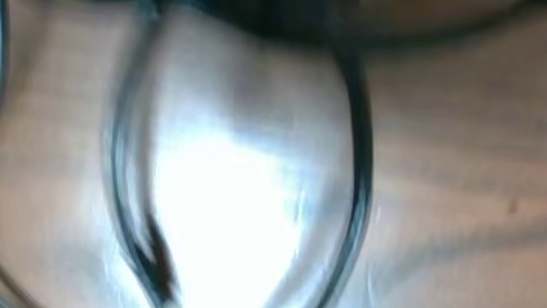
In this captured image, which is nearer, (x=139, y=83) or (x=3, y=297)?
(x=139, y=83)

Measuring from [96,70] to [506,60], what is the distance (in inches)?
4.70

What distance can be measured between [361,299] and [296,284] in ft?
0.07

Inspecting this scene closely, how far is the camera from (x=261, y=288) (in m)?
0.17

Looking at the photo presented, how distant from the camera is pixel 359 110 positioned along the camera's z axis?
0.15 m

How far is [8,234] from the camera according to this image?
6.75 inches

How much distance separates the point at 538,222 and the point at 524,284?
0.02 metres

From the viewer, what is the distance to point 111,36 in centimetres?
14.9

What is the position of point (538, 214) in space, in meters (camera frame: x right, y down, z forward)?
(0.081, 0.019, 0.160)

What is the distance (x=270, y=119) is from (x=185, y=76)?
0.095 feet

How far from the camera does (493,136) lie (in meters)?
0.15

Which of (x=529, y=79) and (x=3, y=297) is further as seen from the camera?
(x=3, y=297)

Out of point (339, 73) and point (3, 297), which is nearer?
point (339, 73)

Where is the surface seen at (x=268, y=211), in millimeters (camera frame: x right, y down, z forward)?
(-2, 19, 164)

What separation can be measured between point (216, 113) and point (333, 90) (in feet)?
0.12

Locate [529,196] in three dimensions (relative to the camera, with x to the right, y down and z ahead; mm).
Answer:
(77, 13, 158)

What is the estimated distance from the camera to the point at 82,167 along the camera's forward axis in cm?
16.2

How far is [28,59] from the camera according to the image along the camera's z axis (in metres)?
0.15

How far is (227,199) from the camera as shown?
16.3 centimetres

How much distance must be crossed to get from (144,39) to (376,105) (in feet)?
0.24

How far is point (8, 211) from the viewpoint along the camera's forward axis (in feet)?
0.55
